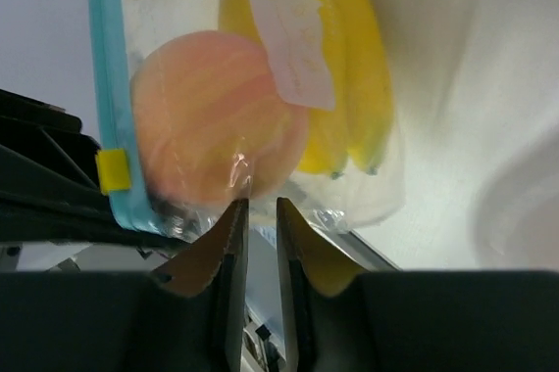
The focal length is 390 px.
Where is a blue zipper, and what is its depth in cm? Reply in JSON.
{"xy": [103, 59], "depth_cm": 12.2}
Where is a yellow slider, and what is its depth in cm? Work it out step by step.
Pixel: (114, 170)
Opposite edges: (110, 150), (117, 189)
Size in pixels = √((117 - 110)² + (189 - 150)²) = 40 px
Actual size ≈ 1.3 cm
Distance from the camera = focal length · actual size / size in pixels = 390 · 1.3 / 40 = 12.7 cm
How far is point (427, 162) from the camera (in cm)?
25.8
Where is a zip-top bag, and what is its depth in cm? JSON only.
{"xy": [375, 184], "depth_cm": 29.2}
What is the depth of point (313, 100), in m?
0.170
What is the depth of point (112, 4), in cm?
11.7
